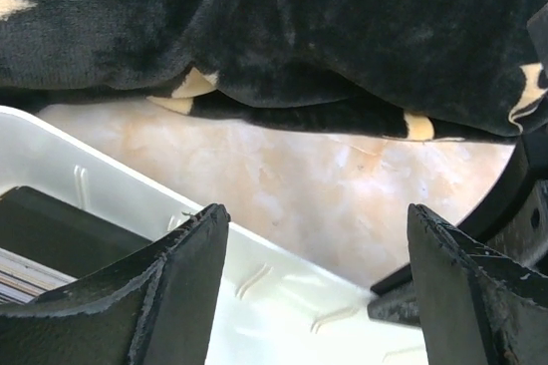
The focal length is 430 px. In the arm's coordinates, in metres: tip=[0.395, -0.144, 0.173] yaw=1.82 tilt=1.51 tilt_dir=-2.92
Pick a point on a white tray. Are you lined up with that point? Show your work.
White tray: pixel (298, 345)
Going straight down, the gripper lands at: (227, 322)
Offset right in the picture ~ 0.047 m
Offset up in the picture ~ -0.008 m
Picture right, in the arm's axes = (cos(yaw), sin(yaw)) = (cos(1.82), sin(1.82)) = (-0.247, 0.969)
Picture up, in the arm's axes = (-sin(yaw), cos(yaw)) = (-0.969, -0.247)
Move = offset right * picture right + offset up * picture up = 0.047 * (-0.247, 0.969) + (-0.008) * (-0.969, -0.247) = (-0.004, 0.048) m
Goal = tip + move = (0.395, -0.144) + (-0.004, 0.048) = (0.391, -0.096) m
Distance to move = sqrt((-0.004)**2 + 0.048**2) = 0.048 m
Lined up (within 0.02 m)? 0.048 >= 0.02, so no
